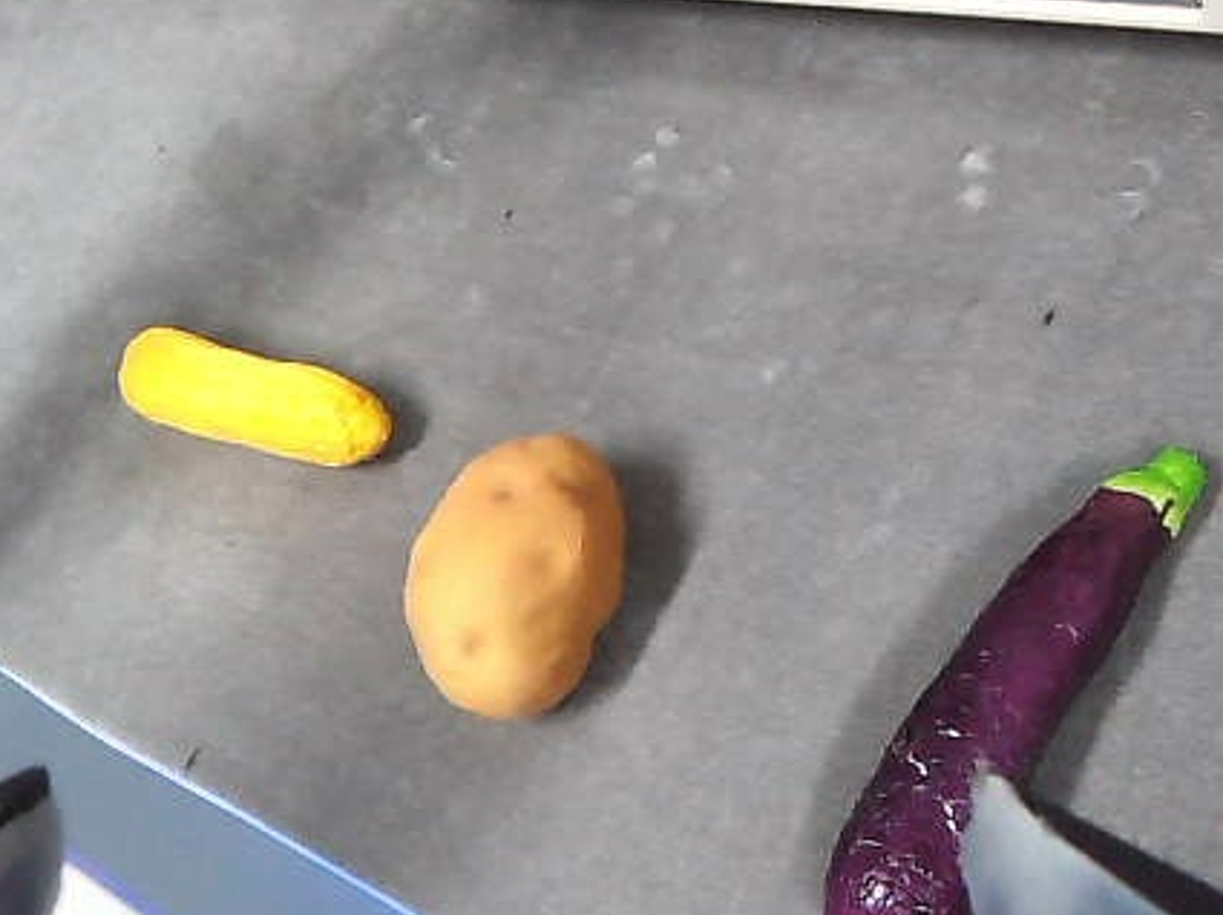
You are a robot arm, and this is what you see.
Is the yellow corn cob at [257, 395] narrow enough to fit between fingers with a 0.06 m opening? True or false? true
In this photo, with respect to the green stem at [1166, 479], does the yellow corn cob at [257, 395] appear left or right? left
In the photo, is the green stem at [1166, 479] right or left of the tan potato at [513, 576]? right
The tan potato at [513, 576] remains still. In the picture, must the yellow corn cob at [257, 395] travel down or up to get to it? down
In the robot's view, is the tan potato at [513, 576] wider than 0.04 m? True or false? true
